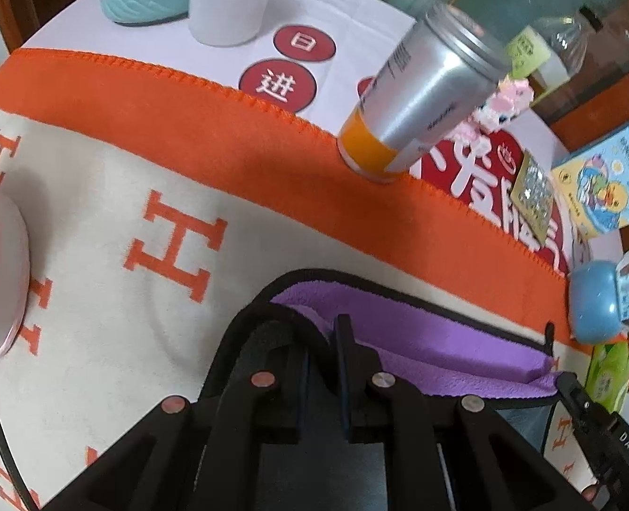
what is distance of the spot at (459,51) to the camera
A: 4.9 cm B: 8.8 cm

B

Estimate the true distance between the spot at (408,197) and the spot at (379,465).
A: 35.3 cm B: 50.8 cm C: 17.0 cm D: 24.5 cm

C

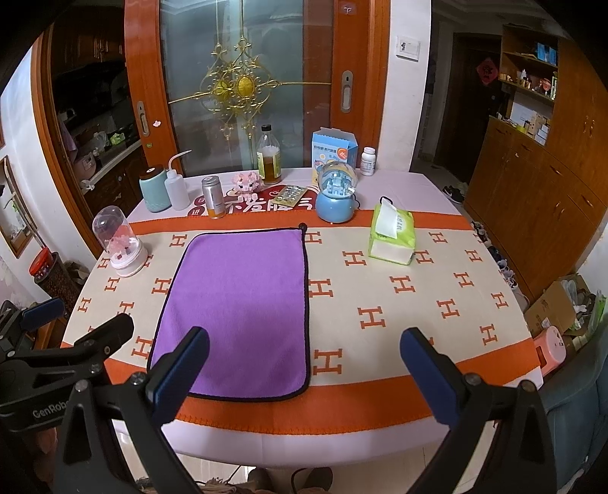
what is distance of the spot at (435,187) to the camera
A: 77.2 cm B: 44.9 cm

A

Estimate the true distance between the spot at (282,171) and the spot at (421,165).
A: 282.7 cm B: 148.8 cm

A

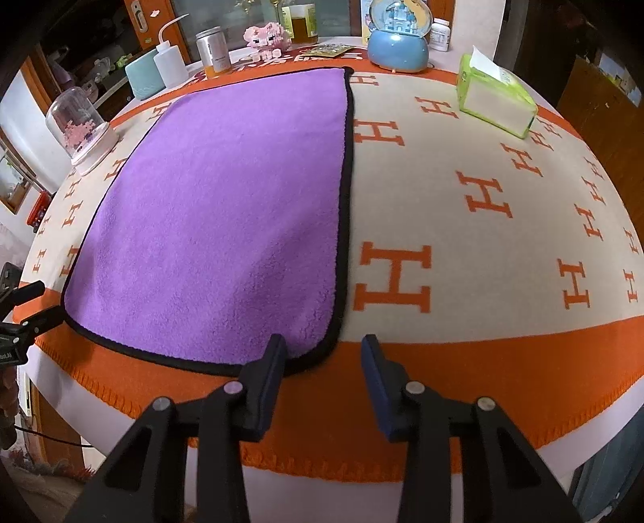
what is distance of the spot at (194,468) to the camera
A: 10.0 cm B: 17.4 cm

A

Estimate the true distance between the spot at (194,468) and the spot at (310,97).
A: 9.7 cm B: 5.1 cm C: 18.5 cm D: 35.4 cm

D

